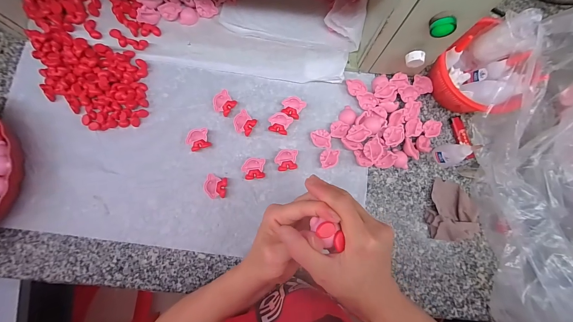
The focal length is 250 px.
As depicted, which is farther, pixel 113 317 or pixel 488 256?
pixel 113 317

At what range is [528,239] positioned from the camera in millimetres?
337

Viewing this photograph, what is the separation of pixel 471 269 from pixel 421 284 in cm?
8.7

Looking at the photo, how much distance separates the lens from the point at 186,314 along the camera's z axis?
1.011ft

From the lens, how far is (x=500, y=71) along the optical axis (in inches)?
15.16

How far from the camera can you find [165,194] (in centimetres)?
38.9

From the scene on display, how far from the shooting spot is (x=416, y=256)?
39.7 centimetres

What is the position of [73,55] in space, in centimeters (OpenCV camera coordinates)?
(-34.1, -16.9, 39.8)

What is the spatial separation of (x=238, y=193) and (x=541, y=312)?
444 mm

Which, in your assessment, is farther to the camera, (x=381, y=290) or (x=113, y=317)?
(x=113, y=317)

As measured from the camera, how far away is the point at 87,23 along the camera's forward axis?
1.333 feet

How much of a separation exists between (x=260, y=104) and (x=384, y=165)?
23.3cm

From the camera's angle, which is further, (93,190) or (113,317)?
(113,317)

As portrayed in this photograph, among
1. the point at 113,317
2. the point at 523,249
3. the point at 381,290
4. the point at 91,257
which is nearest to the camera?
the point at 381,290

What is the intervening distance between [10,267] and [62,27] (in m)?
0.38

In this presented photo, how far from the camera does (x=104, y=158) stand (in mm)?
394

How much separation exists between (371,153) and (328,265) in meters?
0.23

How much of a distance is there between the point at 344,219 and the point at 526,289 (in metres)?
0.32

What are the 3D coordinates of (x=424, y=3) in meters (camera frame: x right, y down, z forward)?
(0.156, -0.177, 0.280)

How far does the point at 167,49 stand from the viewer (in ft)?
1.38

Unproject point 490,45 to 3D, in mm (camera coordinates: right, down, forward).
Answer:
(309, -175, 375)

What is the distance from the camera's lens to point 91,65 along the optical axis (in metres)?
0.40

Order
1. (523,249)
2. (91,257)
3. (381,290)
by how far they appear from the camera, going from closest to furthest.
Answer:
(381,290)
(523,249)
(91,257)
